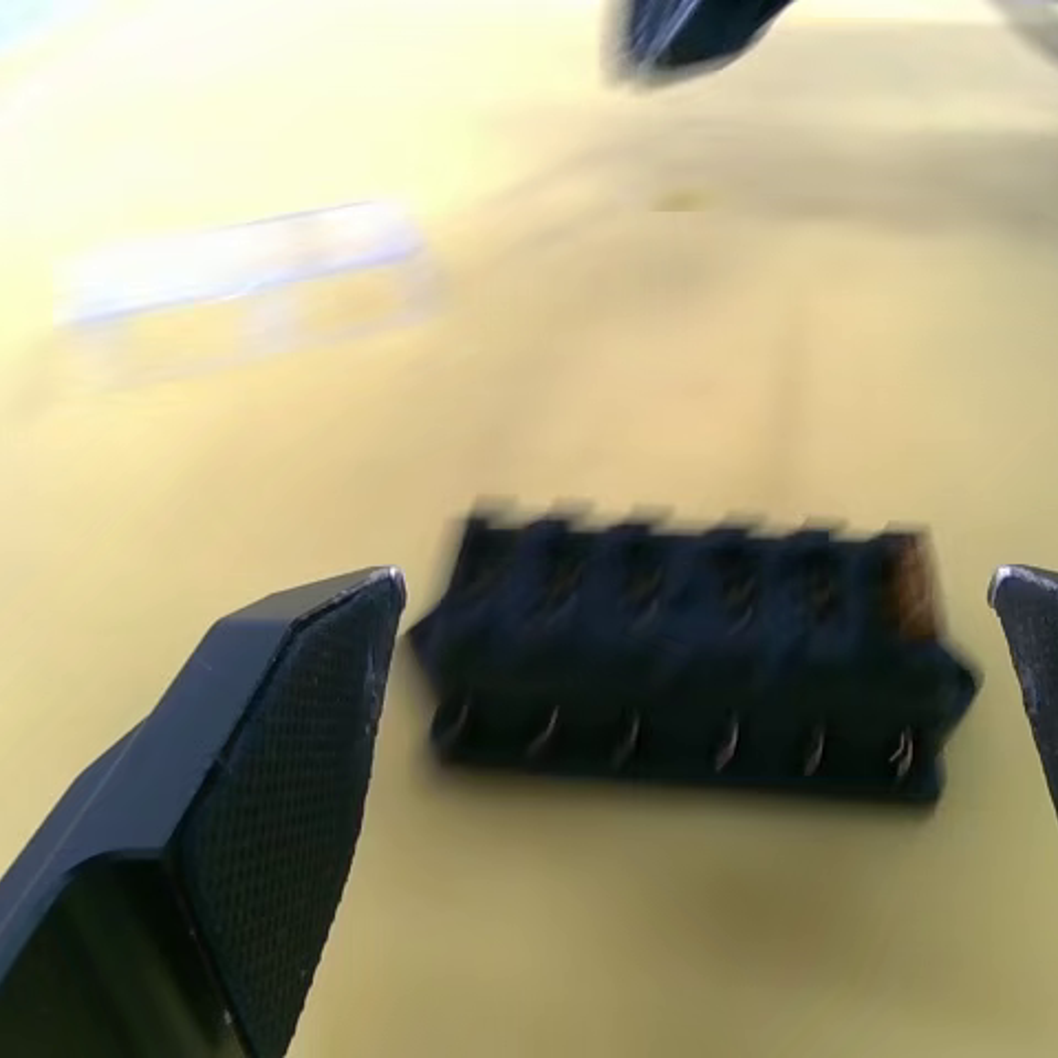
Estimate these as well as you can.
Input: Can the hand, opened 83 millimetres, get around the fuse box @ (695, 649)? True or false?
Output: true
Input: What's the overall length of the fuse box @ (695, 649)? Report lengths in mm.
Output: approximately 101 millimetres
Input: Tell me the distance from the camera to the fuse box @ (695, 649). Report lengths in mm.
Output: approximately 150 millimetres
